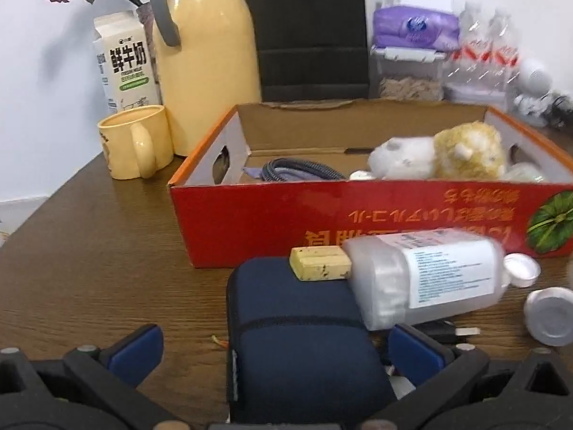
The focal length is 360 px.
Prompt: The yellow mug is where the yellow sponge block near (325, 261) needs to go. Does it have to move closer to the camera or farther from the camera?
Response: farther

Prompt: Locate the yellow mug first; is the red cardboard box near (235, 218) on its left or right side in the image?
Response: right

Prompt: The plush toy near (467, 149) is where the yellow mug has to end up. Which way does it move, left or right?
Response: right

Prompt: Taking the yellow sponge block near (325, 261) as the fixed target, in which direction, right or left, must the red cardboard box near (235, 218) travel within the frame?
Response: right

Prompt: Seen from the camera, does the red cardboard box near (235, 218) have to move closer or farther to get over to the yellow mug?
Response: farther

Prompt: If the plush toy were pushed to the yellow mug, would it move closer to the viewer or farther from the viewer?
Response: farther

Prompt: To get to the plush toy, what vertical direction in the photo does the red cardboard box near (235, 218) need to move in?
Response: up

